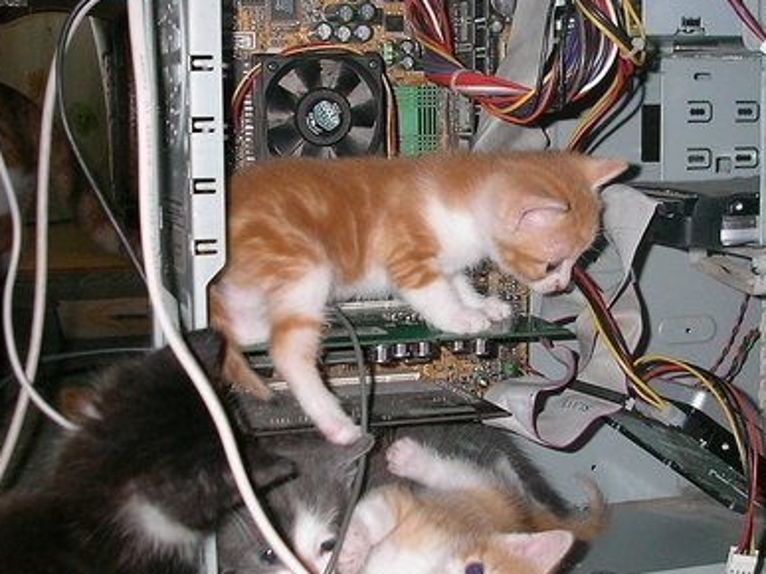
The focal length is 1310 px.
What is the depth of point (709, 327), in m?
0.761
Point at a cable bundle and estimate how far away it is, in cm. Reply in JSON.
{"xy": [693, 377], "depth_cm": 64.2}
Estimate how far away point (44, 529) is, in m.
0.514
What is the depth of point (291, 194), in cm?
62.0
